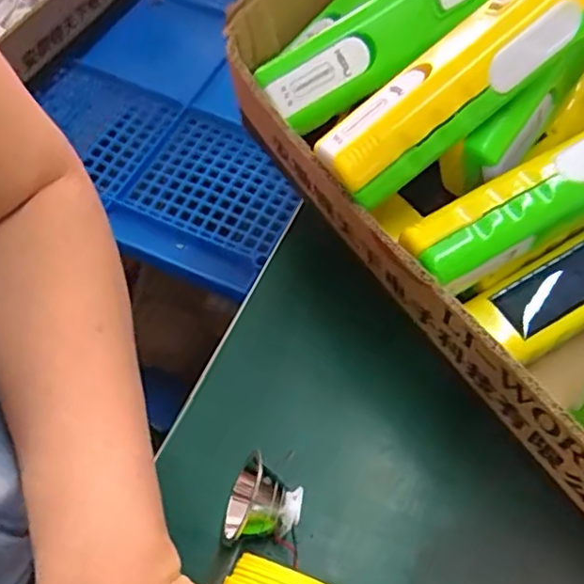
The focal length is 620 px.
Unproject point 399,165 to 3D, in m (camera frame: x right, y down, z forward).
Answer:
(0.050, -0.057, 0.292)

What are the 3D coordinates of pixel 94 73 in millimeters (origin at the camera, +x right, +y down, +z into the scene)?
(-211, -231, 700)

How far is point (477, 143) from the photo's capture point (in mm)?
297

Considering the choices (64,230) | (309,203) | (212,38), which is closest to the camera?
(64,230)

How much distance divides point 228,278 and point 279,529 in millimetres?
331

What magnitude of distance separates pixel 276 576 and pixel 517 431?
0.131 m

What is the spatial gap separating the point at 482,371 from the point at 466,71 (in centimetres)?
13.4

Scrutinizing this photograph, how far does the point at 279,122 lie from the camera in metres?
0.335

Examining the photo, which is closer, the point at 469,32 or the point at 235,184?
the point at 469,32

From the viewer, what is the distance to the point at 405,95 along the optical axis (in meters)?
0.291

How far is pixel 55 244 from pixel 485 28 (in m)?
0.219

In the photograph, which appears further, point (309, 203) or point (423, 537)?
point (309, 203)

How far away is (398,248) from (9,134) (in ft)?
0.590

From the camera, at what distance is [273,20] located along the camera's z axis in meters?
0.385

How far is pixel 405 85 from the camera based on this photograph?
293 mm

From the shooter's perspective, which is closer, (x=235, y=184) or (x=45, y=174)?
(x=45, y=174)

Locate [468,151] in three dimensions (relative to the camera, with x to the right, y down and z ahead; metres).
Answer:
(0.084, -0.065, 0.300)

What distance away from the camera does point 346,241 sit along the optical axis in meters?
0.347

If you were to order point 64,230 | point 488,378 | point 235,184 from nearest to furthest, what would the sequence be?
point 488,378
point 64,230
point 235,184

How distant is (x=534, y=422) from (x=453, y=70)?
0.161 m

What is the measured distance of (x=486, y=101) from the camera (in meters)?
0.291

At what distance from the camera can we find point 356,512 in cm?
29.5

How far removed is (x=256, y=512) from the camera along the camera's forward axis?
26.6cm
